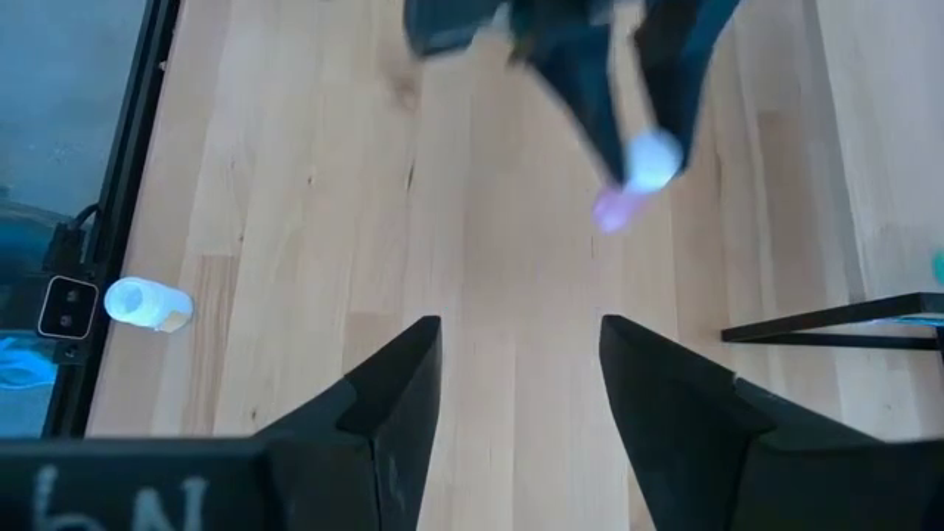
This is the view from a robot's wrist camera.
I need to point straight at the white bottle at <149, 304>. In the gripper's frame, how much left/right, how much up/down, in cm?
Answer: 24.1 cm to the left, then 9.2 cm down.
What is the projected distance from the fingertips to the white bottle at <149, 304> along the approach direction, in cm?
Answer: 20.8 cm.
